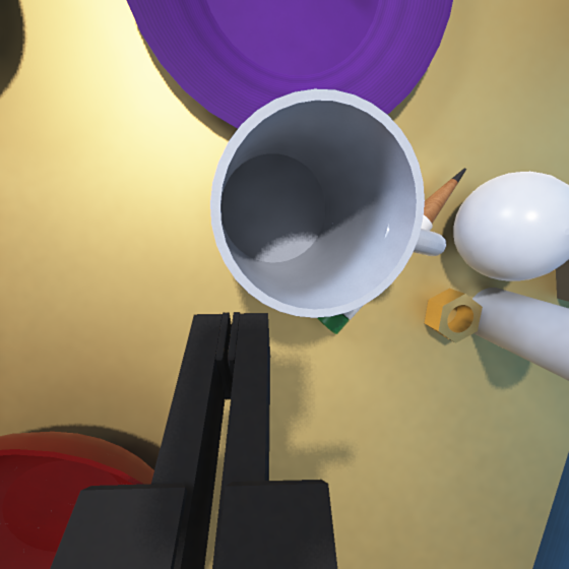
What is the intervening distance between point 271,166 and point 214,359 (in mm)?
150

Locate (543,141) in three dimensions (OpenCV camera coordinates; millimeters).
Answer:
(184, -101, 232)

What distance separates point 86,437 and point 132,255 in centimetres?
10.6

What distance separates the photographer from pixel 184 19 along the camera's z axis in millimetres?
167

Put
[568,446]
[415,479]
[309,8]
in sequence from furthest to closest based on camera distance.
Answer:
[568,446] → [415,479] → [309,8]

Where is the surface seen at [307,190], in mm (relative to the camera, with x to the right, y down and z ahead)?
(14, -59, 205)

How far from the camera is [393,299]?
238mm

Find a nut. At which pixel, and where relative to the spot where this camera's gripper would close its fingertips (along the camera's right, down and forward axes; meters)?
[461,319], offset (0.147, 0.012, 0.149)

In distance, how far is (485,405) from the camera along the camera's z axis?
0.278m

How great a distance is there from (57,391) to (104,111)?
0.172 meters

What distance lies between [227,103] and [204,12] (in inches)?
1.87

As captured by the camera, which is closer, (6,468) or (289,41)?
(289,41)

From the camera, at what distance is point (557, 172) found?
240mm

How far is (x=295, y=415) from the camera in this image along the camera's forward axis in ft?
0.803

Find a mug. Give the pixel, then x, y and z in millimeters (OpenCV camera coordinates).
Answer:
[319, 203], at (22, -51, 208)

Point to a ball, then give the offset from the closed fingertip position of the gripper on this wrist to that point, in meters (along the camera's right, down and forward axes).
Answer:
[515, 227], offset (0.140, -0.046, 0.082)

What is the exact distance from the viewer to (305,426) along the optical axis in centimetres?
24.9

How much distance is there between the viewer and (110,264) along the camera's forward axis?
0.197 metres

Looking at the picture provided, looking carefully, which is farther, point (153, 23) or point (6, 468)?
point (6, 468)

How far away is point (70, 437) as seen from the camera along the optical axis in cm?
17.4

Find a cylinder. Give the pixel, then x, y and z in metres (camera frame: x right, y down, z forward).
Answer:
(526, 328), at (0.151, 0.027, 0.204)

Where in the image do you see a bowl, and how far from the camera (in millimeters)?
[53, 489], 218 millimeters
